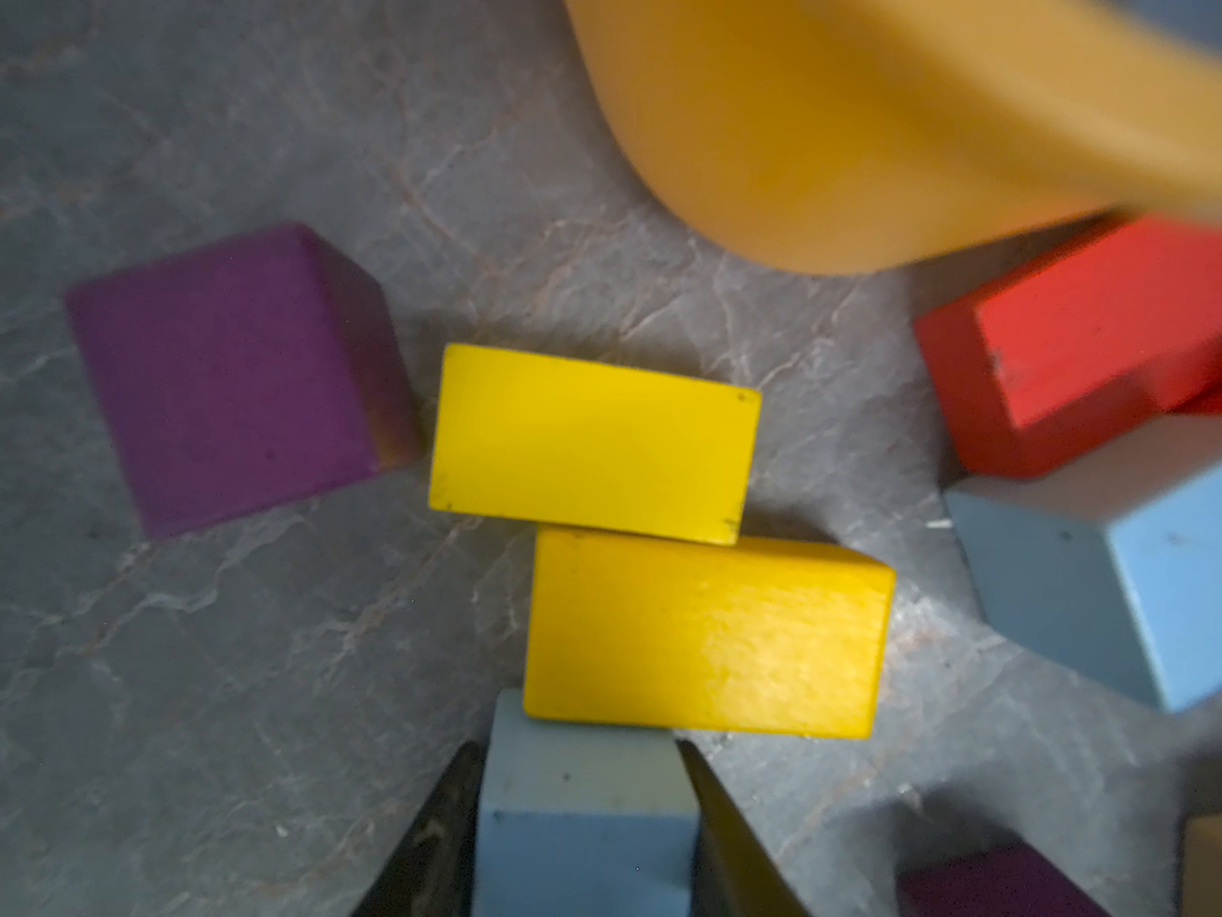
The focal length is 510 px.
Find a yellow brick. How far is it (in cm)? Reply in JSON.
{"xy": [709, 630], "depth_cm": 8.3}
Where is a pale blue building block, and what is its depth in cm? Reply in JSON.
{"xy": [581, 801], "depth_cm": 7.0}
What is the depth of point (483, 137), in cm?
8.7
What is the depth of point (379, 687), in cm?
9.4
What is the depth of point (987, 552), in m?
0.093
